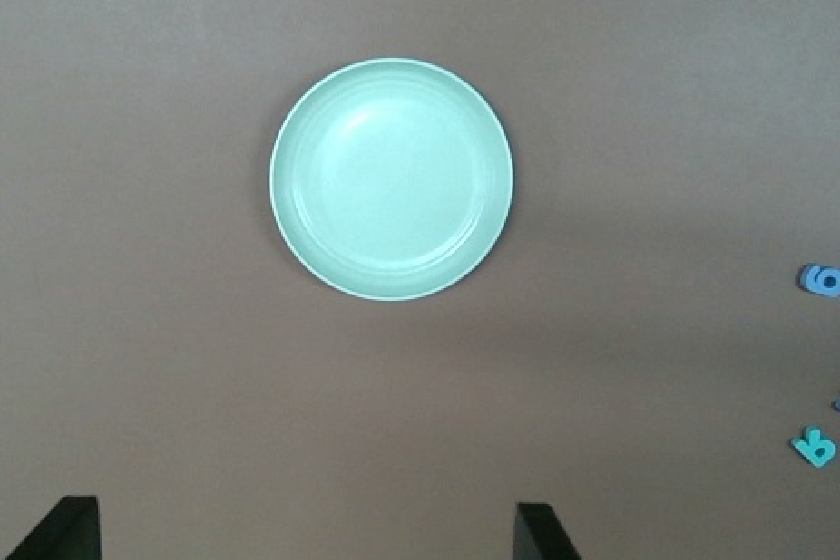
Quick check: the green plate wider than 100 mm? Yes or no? Yes
